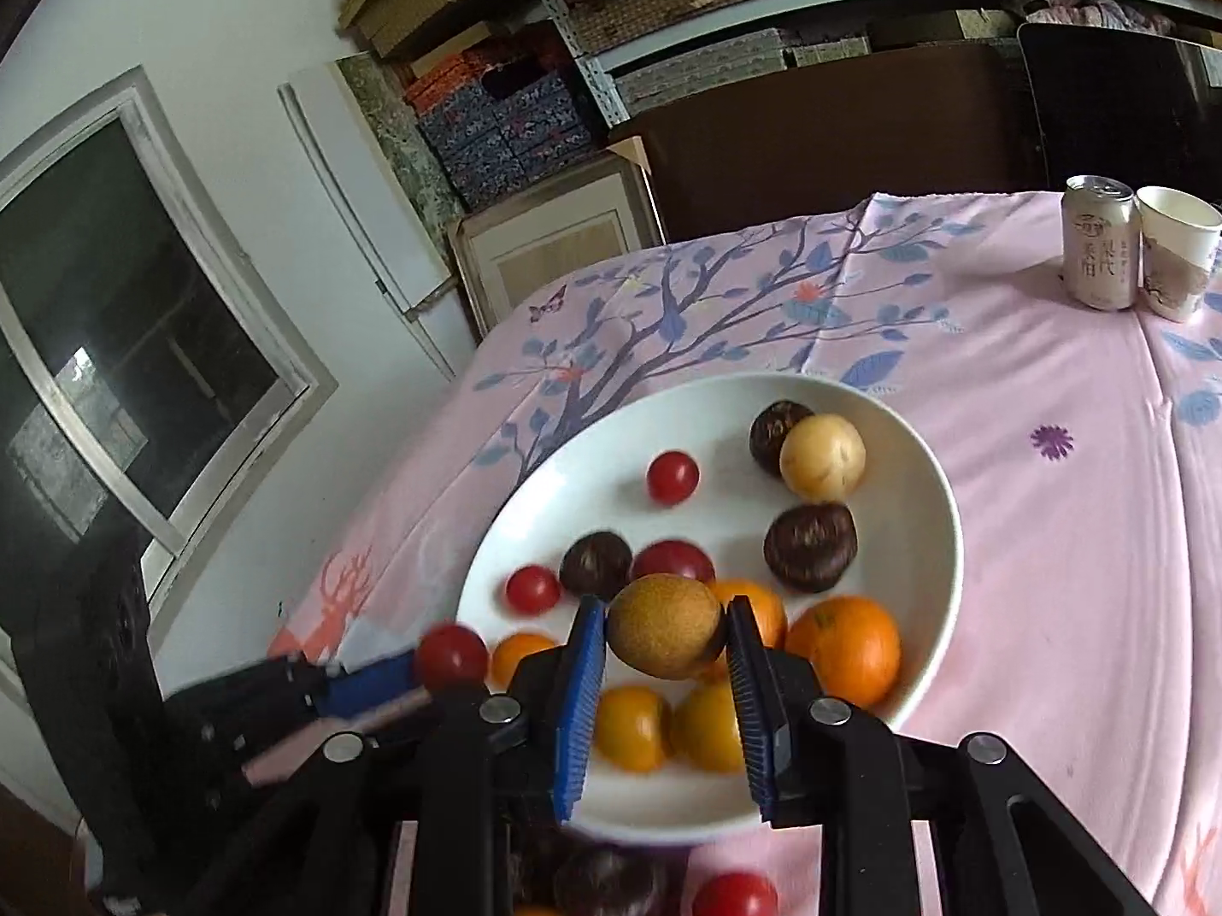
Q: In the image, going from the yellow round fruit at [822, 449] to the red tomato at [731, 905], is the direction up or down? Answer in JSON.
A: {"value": "down"}
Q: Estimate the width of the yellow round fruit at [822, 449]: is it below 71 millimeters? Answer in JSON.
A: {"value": true}
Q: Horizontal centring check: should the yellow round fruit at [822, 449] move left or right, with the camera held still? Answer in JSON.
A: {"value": "left"}
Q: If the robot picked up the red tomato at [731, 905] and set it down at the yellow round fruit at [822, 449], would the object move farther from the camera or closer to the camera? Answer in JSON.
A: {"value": "farther"}
